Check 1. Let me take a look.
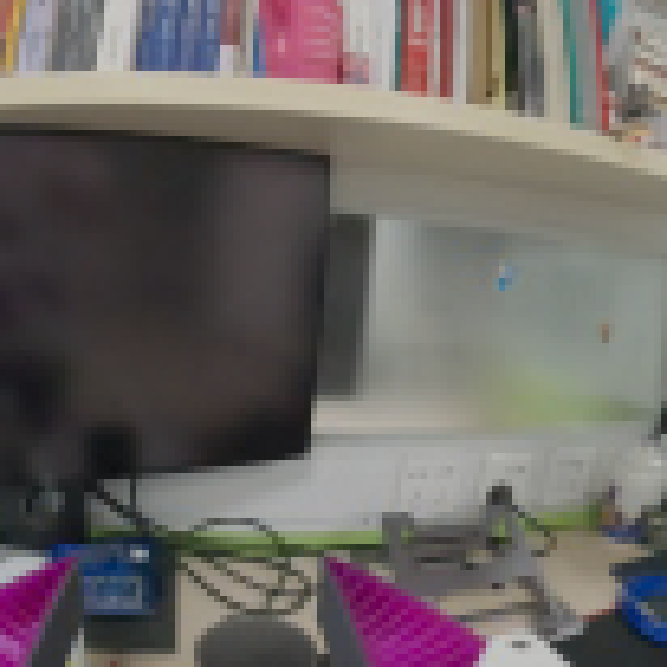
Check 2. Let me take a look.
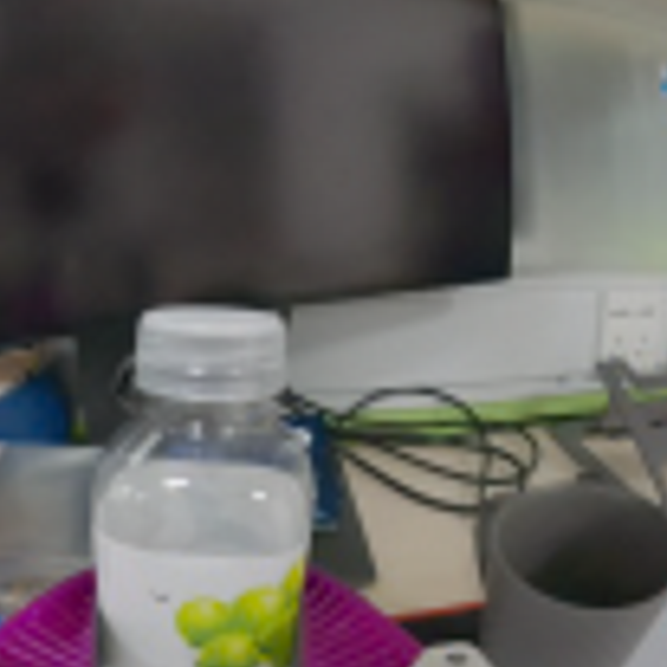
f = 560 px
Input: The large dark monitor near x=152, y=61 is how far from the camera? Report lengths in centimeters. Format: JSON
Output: {"answer_cm": 27.3}
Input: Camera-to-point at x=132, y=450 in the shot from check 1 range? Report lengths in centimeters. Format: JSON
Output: {"answer_cm": 49.8}
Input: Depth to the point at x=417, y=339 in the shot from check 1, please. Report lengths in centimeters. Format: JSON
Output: {"answer_cm": 68.9}
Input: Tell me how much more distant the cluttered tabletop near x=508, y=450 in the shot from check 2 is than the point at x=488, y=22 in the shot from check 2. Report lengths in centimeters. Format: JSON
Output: {"answer_cm": 11.5}
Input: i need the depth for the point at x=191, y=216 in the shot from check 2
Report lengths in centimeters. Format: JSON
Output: {"answer_cm": 30.8}
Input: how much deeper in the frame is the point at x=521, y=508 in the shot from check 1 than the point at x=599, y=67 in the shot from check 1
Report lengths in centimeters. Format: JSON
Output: {"answer_cm": 29.8}
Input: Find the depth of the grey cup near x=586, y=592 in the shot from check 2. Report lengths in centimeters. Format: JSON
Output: {"answer_cm": 22.6}
